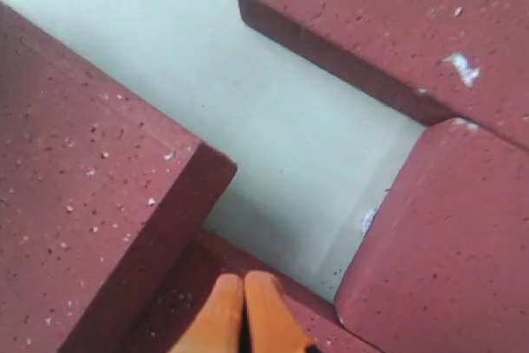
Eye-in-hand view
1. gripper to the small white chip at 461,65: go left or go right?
To reach the small white chip at 461,65, the hand has to go right.
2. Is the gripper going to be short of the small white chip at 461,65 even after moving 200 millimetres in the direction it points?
no
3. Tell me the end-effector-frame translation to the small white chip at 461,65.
In the tool frame, the offset from the fingertips to the small white chip at 461,65 is 103 millimetres right, 56 millimetres up and 112 millimetres forward.
